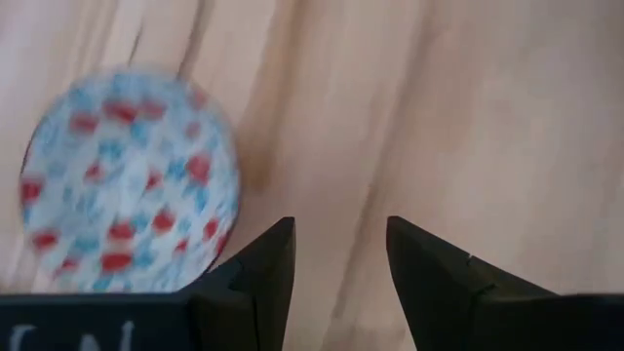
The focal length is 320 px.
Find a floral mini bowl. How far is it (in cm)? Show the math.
Pixel: (131, 189)
Edge pixels: (21, 181), (238, 181)
Apparent size = 238 - 21 = 217 px
Real size ≈ 11.4 cm
Distance = focal length × real size / apparent size = 320 × 11.4 / 217 = 16.8 cm
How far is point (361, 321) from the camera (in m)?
0.198
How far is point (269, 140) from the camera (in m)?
0.209
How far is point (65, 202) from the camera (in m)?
0.175
